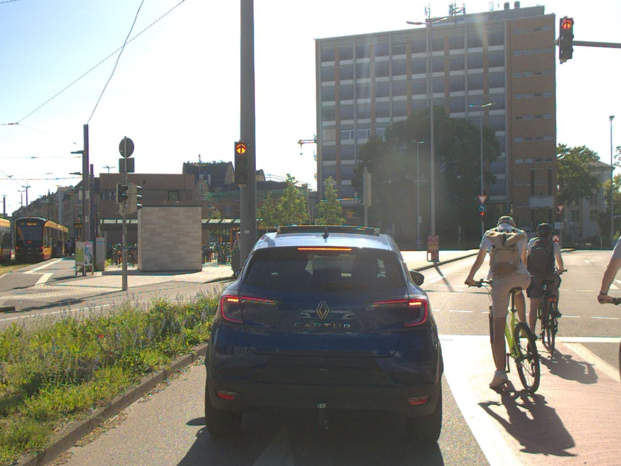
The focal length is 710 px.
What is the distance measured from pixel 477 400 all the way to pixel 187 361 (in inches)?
133

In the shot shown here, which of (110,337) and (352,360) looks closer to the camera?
(352,360)

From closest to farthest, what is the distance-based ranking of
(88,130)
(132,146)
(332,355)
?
(332,355) < (132,146) < (88,130)

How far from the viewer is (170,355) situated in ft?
27.6

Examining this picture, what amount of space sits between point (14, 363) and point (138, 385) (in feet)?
5.65

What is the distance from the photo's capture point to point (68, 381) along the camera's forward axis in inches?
241

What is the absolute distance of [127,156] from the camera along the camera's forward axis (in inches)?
872

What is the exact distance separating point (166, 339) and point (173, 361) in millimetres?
970

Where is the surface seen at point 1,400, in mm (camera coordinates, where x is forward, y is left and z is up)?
(5919, 2599, -1347)

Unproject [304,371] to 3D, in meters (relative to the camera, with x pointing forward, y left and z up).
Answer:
(4.97, 0.05, -0.92)

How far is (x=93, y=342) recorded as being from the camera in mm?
8284

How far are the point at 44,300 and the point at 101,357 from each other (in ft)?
42.5

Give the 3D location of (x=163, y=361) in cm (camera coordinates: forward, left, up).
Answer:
(798, 166, -138)

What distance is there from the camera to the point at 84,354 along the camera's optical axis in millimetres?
7622

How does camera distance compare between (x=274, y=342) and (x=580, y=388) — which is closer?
(x=274, y=342)

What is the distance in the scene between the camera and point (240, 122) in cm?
1428

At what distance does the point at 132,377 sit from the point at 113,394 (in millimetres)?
761

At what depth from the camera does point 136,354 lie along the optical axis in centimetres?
747

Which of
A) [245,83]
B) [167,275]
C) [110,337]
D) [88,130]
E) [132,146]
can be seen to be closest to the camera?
[110,337]

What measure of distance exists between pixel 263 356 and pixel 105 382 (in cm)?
238

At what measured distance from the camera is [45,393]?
582 centimetres

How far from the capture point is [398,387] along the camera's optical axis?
4.93m

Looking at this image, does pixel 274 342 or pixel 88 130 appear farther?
pixel 88 130
